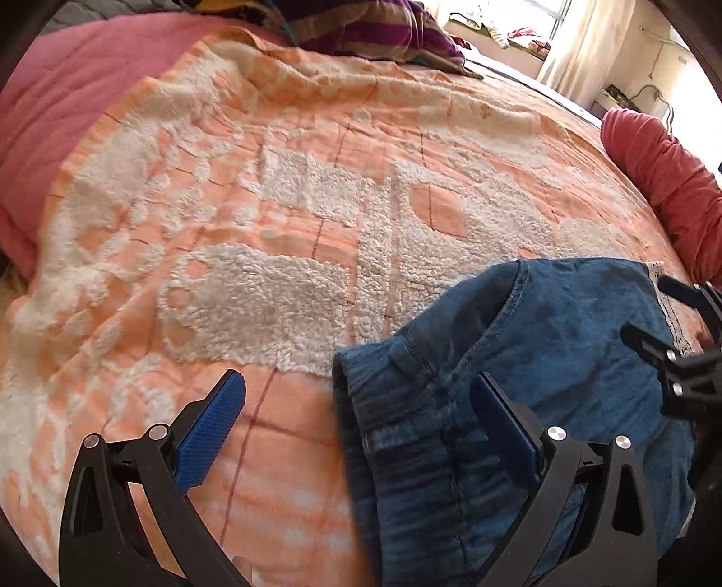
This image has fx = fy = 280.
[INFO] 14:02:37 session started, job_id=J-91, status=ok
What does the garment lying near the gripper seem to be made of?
It seems to be made of denim.
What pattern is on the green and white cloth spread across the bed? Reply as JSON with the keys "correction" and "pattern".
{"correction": "The cloth is orange and white, not green and white.", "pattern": "raised fluffy white patches with thin dark lines"}
Which one is closer up, pixel (502, 217) or pixel (531, 390)? Tell me briefly.
Pixel (531, 390) is nearer.
Pixel (205, 430) from the blue denim pants at pixel (519, 361), distance (metres)? Tell me briefly.
I'd say 0.139 m.
what is distance of the blue denim pants at pixel (519, 361) to the camera
[metres] Tell me briefly.
It's about 0.120 m away.
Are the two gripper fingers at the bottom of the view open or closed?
The gripper is open, with its two fingers well apart.
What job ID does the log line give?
The log line gives the job ID as J-91.
